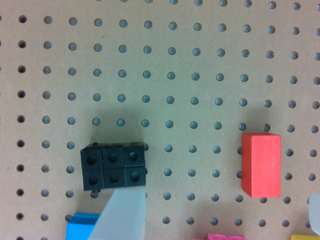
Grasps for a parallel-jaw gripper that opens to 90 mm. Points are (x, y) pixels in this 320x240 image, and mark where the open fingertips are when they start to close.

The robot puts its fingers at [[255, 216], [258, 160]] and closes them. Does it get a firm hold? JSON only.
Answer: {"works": false, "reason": "finger_hits_object"}

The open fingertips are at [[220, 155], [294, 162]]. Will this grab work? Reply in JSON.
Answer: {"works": true}

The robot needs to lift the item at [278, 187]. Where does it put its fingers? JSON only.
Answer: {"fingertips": [[232, 162], [282, 162]]}

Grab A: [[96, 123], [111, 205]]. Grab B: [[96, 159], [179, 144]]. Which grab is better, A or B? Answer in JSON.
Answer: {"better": "A", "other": "finger_hits_object"}

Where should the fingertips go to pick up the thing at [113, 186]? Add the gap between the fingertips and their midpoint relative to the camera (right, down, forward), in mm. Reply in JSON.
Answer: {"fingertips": [[114, 132], [120, 191]], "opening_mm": 61, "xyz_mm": [-44, 43, 312]}

